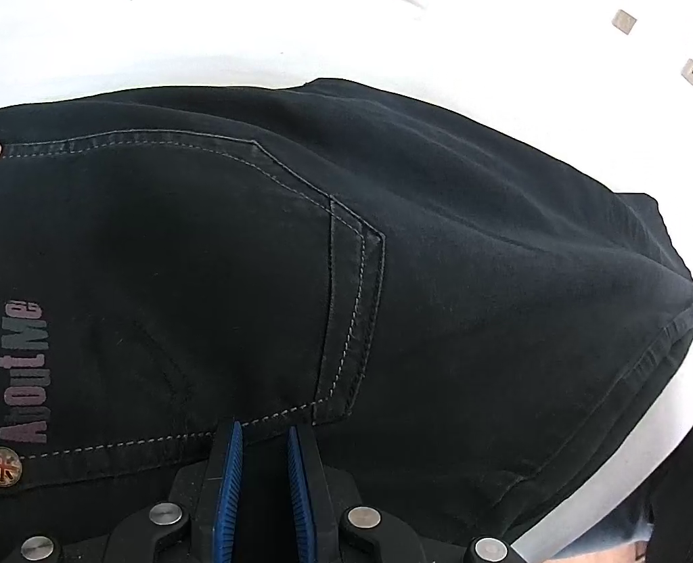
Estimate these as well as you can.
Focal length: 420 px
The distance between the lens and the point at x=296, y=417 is 14 cm.
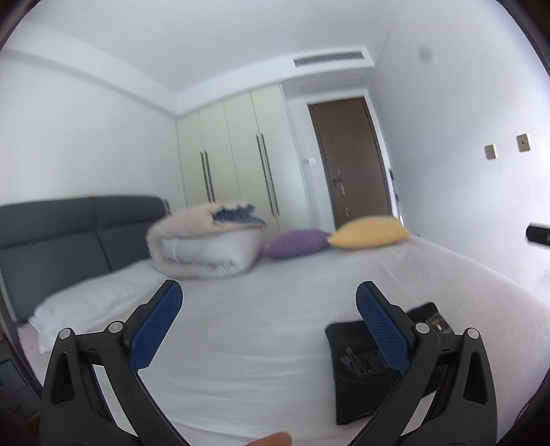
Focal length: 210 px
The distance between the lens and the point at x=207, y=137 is 301 cm.
